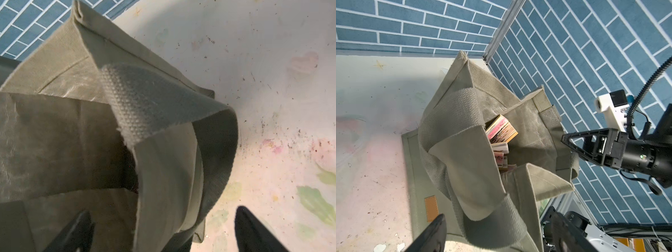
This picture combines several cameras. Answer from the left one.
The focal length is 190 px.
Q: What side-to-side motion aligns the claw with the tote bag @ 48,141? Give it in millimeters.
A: Left: 154mm
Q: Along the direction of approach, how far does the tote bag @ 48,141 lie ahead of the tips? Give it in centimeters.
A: 15.2cm
